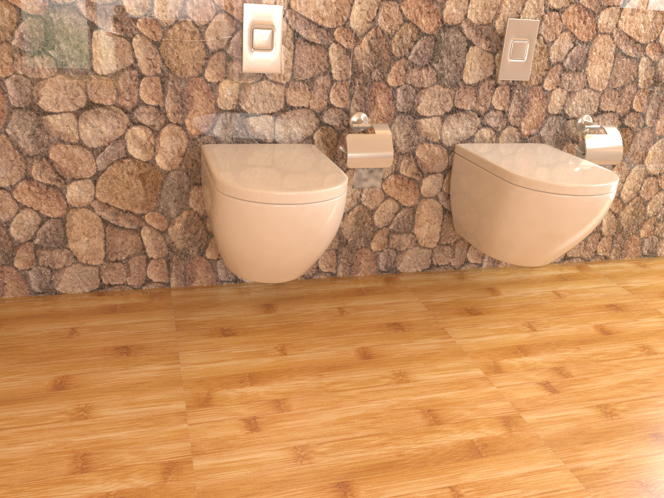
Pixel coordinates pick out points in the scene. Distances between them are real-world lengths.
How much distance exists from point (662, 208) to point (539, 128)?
734mm

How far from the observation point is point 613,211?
2555mm

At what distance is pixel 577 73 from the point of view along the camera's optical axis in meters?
2.26

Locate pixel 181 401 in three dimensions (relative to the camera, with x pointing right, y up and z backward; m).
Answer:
(-0.38, -0.38, -1.60)

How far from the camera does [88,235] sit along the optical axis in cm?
199

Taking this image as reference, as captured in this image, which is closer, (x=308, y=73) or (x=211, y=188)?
(x=211, y=188)

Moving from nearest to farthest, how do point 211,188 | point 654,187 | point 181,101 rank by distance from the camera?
point 211,188 < point 181,101 < point 654,187

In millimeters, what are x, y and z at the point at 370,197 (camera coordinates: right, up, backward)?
(135, 181, -2221)

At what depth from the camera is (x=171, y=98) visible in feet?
6.23

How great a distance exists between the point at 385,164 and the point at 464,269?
0.65 m

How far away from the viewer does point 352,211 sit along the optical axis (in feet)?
7.29

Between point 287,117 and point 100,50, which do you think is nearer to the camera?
point 100,50

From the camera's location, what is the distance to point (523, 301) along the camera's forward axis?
2270 mm

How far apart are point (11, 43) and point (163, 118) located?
45 centimetres

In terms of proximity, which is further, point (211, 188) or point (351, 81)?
point (351, 81)

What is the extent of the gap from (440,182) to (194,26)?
100cm

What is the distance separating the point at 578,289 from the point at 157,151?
1598 millimetres

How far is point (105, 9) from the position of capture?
1755 mm

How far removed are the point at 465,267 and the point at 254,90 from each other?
1.07m

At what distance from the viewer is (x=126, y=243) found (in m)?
2.04

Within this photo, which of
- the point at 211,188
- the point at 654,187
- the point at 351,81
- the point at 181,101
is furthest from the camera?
the point at 654,187

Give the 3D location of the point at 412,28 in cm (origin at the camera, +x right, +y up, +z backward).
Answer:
(26, 71, -203)

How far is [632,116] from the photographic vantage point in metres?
2.40
